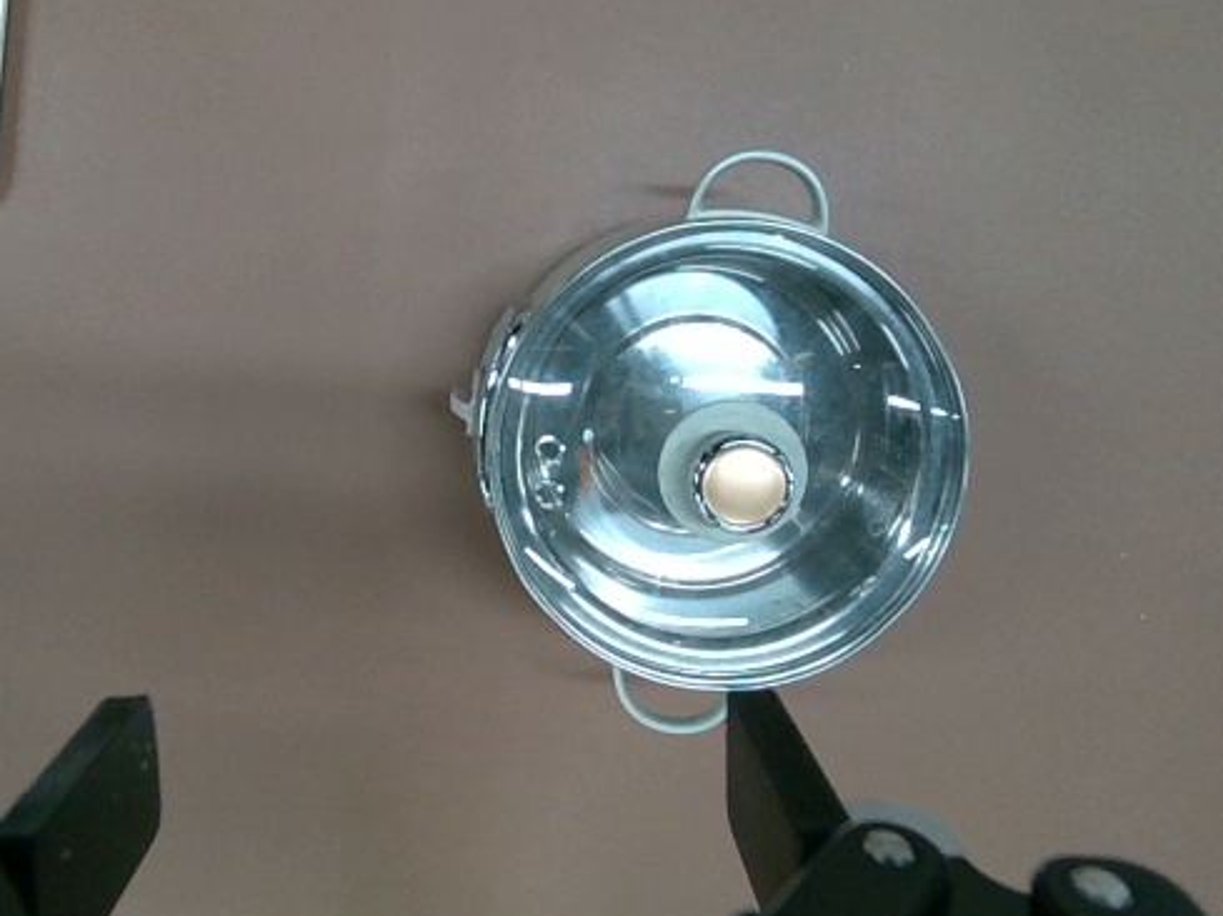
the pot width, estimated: 9.4 in
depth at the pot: 17.8 in
